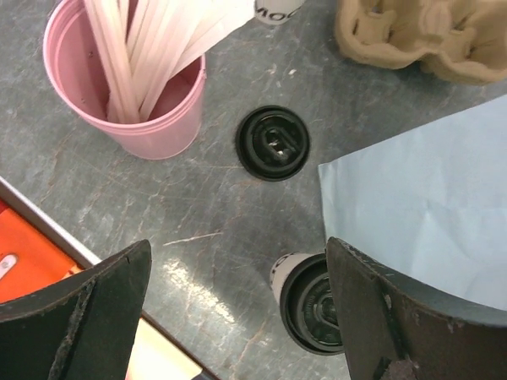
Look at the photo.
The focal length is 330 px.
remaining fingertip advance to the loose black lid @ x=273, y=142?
Around 8.4 in to go.
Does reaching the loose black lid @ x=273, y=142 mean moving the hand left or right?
It's right for the loose black lid @ x=273, y=142.
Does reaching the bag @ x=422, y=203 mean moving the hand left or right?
Right, that's it.
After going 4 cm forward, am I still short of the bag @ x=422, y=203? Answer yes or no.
Yes
